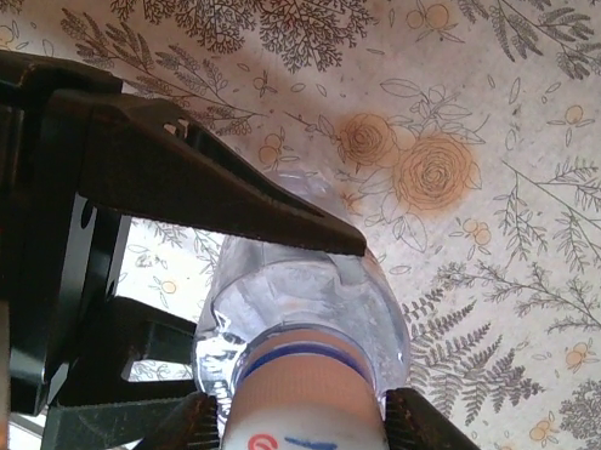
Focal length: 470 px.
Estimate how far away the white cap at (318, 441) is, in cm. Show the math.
Real size ≈ 3.0 cm
Edge pixels: (222, 441), (386, 441)
Size in pixels = 386 - 222 = 164 px
Distance = focal length × real size / size in pixels = 470 × 3.0 / 164 = 8.6 cm
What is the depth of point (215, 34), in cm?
23.3
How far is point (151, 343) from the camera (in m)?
0.167
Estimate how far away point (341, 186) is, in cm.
25.8
